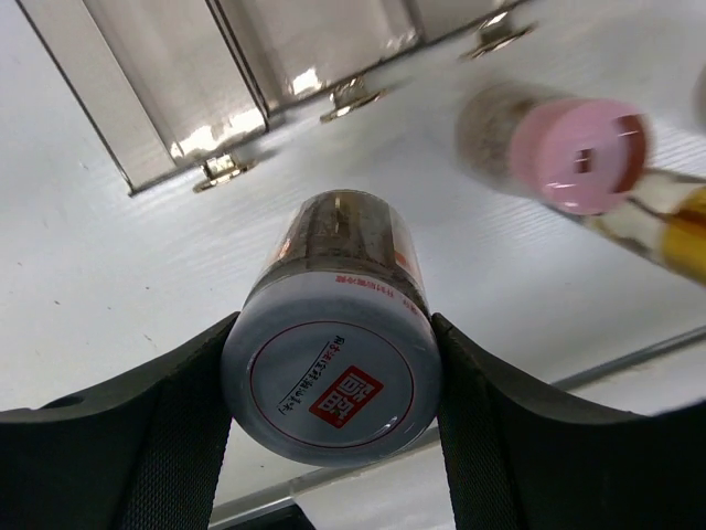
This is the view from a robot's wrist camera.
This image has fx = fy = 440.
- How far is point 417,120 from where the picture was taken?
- Depth: 26.6 cm.
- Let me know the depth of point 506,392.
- I'd estimate 7.9 cm.
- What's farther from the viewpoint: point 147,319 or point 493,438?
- It would be point 147,319.
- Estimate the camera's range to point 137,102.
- 25.7 cm or so.
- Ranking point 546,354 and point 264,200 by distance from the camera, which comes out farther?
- Looks like point 546,354.
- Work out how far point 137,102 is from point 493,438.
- Best guess: 27.1 cm.
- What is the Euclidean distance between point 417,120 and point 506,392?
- Around 22.0 cm.
